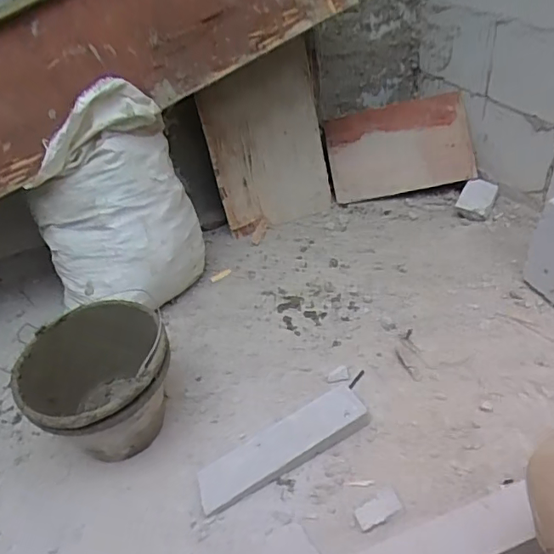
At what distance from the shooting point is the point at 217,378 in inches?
42.40

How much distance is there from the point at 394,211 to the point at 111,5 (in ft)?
2.796

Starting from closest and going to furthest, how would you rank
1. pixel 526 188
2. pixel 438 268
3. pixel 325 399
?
1. pixel 325 399
2. pixel 438 268
3. pixel 526 188

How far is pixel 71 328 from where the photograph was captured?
0.965 meters

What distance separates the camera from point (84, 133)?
41.41 inches

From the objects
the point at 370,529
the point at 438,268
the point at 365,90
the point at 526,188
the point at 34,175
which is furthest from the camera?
the point at 365,90

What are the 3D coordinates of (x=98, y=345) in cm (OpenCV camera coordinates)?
(-33.4, 12.8, 99.5)

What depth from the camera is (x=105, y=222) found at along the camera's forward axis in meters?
1.110

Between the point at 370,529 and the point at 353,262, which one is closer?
the point at 370,529

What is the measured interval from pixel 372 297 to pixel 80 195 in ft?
2.193

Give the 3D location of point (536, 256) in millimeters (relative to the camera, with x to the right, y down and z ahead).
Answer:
(556, -45, 1135)

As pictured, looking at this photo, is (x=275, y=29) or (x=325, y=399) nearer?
(x=325, y=399)

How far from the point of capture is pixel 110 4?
106.0cm

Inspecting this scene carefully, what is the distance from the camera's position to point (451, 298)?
117.0 cm

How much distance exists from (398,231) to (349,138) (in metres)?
0.349

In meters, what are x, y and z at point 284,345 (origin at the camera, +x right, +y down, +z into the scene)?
(0.015, 0.143, 1.107)

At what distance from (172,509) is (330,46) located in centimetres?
126.5

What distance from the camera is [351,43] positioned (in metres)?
1.563

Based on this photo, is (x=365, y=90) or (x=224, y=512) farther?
(x=365, y=90)

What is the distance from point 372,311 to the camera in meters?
1.161

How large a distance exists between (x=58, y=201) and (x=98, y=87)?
0.255m

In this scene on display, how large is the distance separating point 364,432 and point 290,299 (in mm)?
388

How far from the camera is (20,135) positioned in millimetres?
1072
